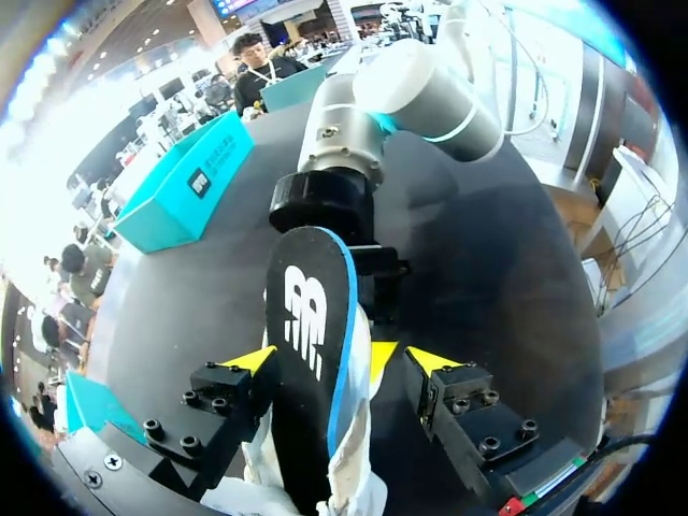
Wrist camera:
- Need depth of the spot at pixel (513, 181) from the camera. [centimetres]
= 27.2
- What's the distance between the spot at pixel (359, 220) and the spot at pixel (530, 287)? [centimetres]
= 21.2
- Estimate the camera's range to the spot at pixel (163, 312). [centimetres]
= 32.8
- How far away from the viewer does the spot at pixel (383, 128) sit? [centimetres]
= 23.3
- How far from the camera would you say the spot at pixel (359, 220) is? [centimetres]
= 15.9
